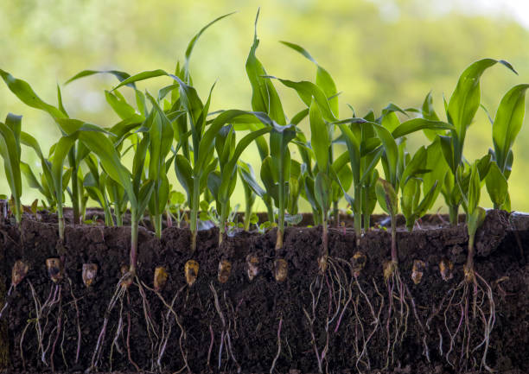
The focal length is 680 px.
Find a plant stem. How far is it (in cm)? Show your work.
Pixel: (281, 207)
Endpoints: (279, 249), (283, 156)
Span in the image = √((283 - 279)² + (249 - 156)²) = 93 px
True span ≈ 4.6 cm
Depth = focal length · true span / span in the image = 680 · 4.6 / 93 = 33.6 cm
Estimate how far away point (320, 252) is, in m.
0.34
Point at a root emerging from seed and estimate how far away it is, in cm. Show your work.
Pixel: (468, 320)
Endpoints: (465, 369), (471, 269)
Span in the image = √((471 - 465)² + (369 - 269)²) = 100 px
True span ≈ 5.0 cm
Depth = focal length · true span / span in the image = 680 · 5.0 / 100 = 34.0 cm
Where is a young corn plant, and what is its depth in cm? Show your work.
Pixel: (391, 207)
Endpoints: (388, 364), (393, 112)
Span in the image = √((393 - 388)² + (364 - 112)²) = 252 px
True span ≈ 12.7 cm
Depth = focal length · true span / span in the image = 680 · 12.7 / 252 = 34.3 cm
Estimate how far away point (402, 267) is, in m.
0.34
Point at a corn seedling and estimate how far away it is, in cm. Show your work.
Pixel: (461, 124)
Endpoints: (450, 221), (474, 62)
Span in the image = √((474 - 450)² + (221 - 62)²) = 161 px
True span ≈ 8.3 cm
Depth = focal length · true span / span in the image = 680 · 8.3 / 161 = 35.1 cm
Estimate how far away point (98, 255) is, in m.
0.34
